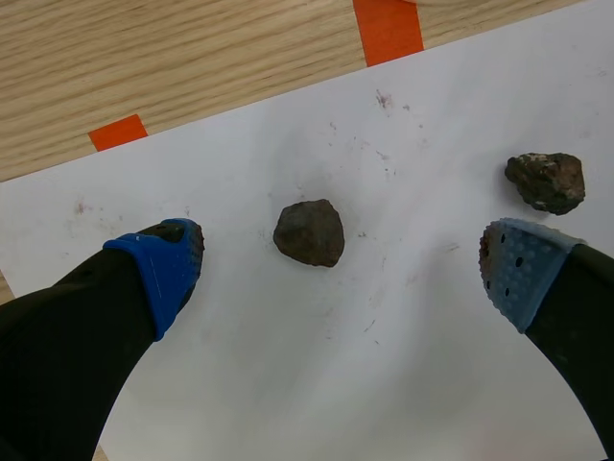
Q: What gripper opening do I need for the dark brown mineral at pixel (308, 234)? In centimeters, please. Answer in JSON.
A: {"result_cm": 2.5}
